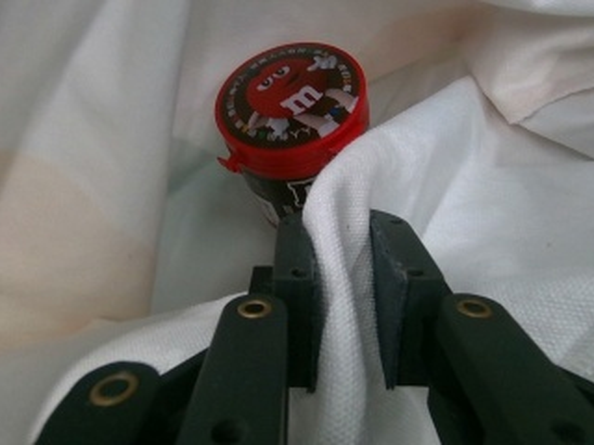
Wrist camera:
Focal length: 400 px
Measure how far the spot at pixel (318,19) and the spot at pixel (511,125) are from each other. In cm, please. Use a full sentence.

Measured in 3D, the distance from the spot at pixel (318,19) to the spot at pixel (511,125) is 11.9 cm.

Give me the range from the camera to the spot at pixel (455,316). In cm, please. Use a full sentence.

Looking through the camera, the spot at pixel (455,316) is about 6.6 cm away.

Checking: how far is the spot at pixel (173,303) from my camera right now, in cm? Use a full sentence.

The distance from the camera to the spot at pixel (173,303) is 20.7 cm.

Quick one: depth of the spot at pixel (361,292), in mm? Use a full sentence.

The spot at pixel (361,292) has a depth from the camera of 89 mm.

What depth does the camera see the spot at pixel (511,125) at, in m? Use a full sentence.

The z-distance from the camera to the spot at pixel (511,125) is 0.213 m.

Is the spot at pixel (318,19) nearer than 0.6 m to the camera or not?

Yes.

